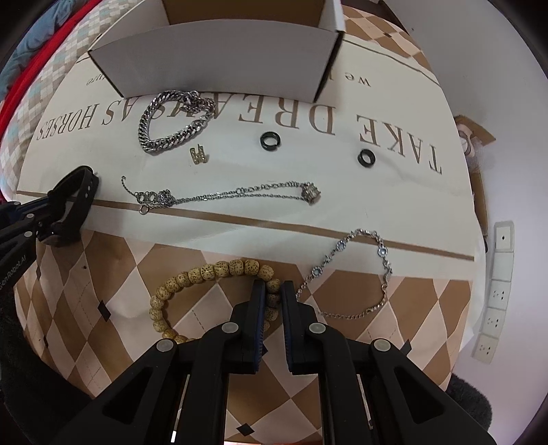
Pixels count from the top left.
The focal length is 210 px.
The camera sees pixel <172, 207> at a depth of 12.8 centimetres.
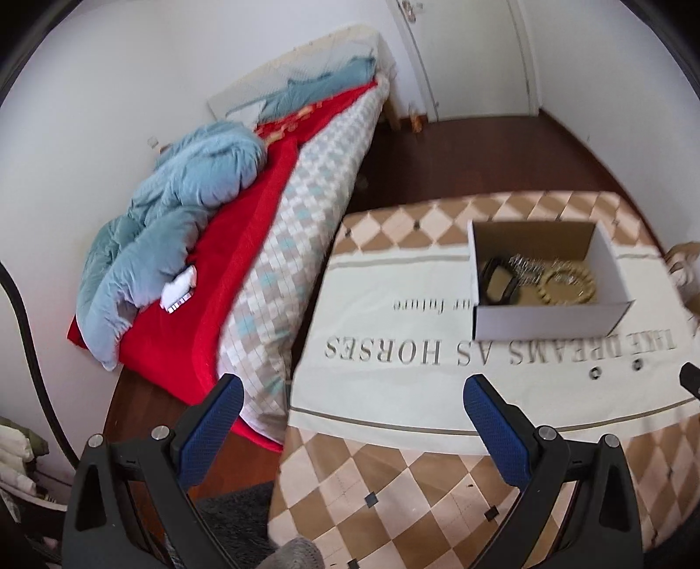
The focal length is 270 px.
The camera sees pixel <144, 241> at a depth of 48.3 centimetres.
